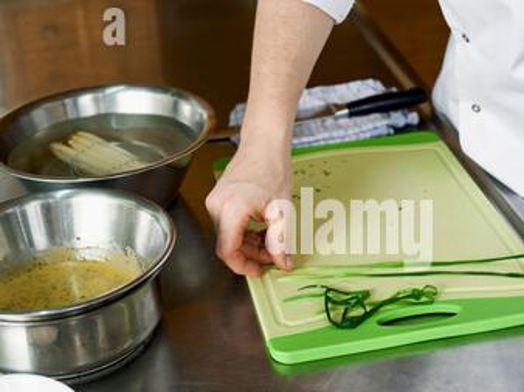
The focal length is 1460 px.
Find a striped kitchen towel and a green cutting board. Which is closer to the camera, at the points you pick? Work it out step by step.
Striped kitchen towel: pixel (338, 124), depth: about 165.0 cm
Green cutting board: pixel (450, 244), depth: about 142.6 cm
Compare the depths: 142.6 < 165.0
Closer to the camera: green cutting board
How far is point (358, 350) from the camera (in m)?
1.30
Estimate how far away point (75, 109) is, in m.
1.57
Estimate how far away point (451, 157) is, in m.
1.58
